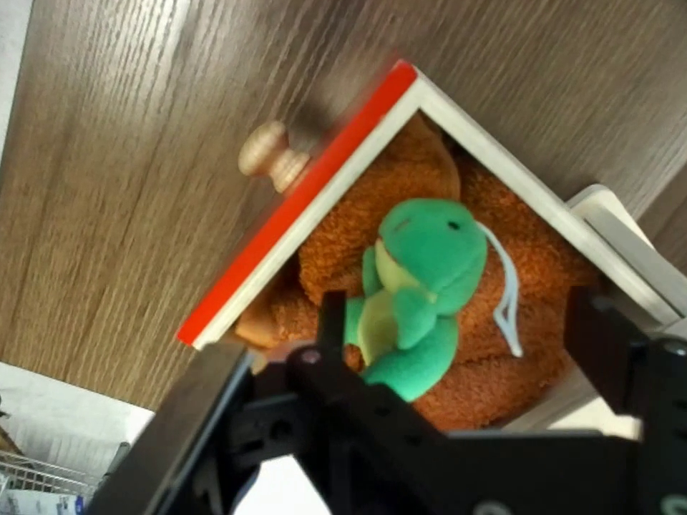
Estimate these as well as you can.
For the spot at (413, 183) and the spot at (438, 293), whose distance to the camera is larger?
My answer is the spot at (413, 183).
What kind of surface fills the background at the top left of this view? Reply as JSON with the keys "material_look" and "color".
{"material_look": "wood grain", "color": "brown"}
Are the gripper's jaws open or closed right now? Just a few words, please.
Open, with jaws apart
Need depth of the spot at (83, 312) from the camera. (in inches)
Its depth is about 11.3 inches.
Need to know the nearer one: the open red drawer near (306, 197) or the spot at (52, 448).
the open red drawer near (306, 197)
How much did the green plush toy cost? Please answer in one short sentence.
I can't tell the toy's price from this photo.
